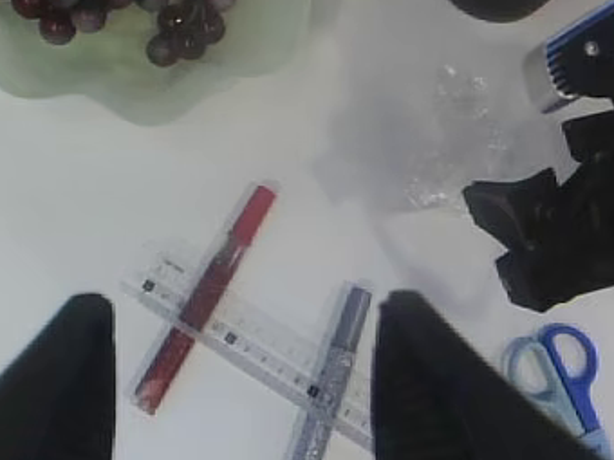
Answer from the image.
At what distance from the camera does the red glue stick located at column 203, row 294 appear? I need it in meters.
Roughly 0.470 meters from the viewpoint.
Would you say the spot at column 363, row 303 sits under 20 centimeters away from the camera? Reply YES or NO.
NO
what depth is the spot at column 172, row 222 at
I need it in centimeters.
About 47.7 centimeters.
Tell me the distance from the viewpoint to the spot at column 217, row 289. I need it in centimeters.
Maybe 47.2 centimeters.
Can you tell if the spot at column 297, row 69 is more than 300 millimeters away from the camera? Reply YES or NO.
YES
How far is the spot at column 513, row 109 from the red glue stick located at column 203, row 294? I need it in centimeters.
Around 21.4 centimeters, point to point.
